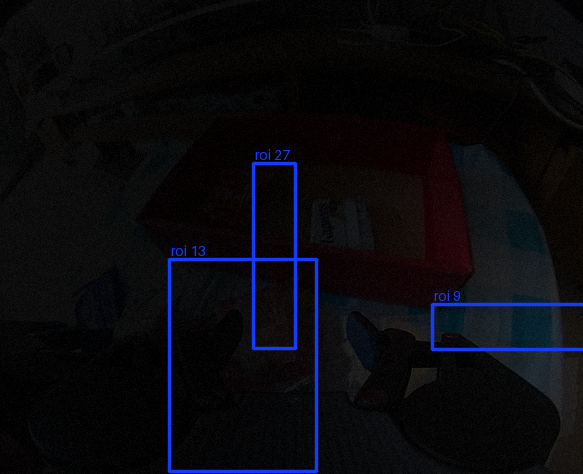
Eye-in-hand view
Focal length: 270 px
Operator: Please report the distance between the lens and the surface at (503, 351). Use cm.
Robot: About 17.8 cm
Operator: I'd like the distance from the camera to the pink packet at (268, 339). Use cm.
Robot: About 17.6 cm
